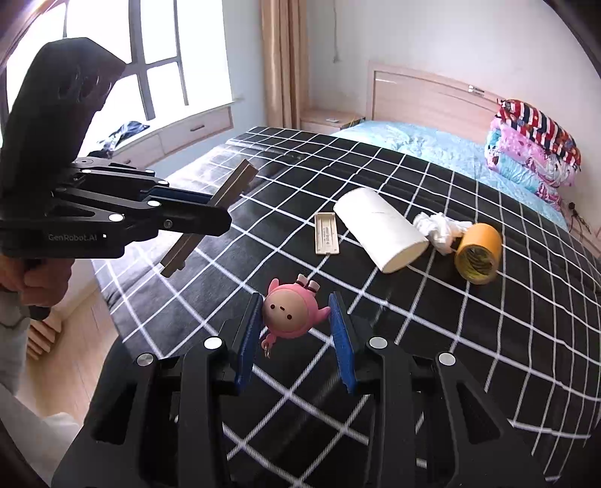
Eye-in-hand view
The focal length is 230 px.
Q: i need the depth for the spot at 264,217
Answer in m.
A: 0.276 m or so.
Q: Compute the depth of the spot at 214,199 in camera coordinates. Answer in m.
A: The camera is 0.135 m from the spot at 214,199.
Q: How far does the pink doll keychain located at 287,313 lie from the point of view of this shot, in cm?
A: It's roughly 10.9 cm from the lens.
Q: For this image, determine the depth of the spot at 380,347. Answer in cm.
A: Around 7.3 cm.
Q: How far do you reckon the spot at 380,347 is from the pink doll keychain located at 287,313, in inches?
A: Approximately 2.0 in.
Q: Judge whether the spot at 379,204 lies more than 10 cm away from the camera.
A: yes
